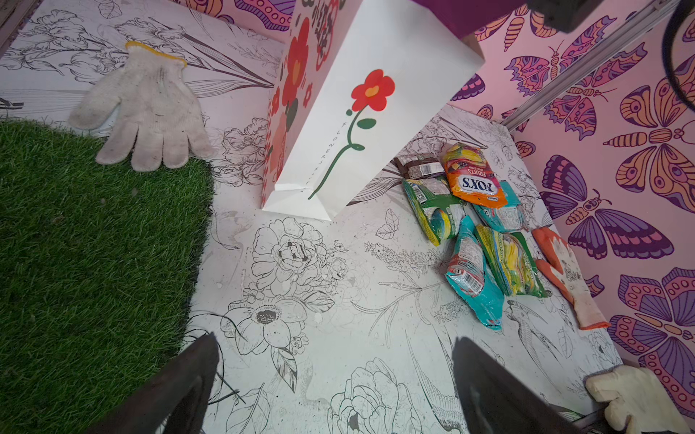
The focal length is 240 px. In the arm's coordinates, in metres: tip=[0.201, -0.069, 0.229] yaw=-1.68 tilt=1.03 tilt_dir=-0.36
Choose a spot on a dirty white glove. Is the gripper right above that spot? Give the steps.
Dirty white glove: at (160, 116)
Going straight down, the gripper lands at: (253, 359)
Error right in the picture: about -0.169 m
Error up in the picture: about 0.276 m
Picture right, in the arm's axes = (cos(yaw), sin(yaw)) = (cos(-1.68), sin(-1.68)) = (-0.109, -0.994)
Picture up, in the arm's axes = (-sin(yaw), cos(yaw)) = (0.994, -0.109)
Move = error right * picture right + error up * picture up = -0.169 * (-0.109, -0.994) + 0.276 * (0.994, -0.109) = (0.293, 0.138) m
New position = tip + move = (0.201, -0.069) + (0.293, 0.138) = (0.494, 0.069) m
Length of the move = sqrt(0.293^2 + 0.138^2) = 0.324 m
Lined up (within 0.02 m)? 0.324 >= 0.02, so no
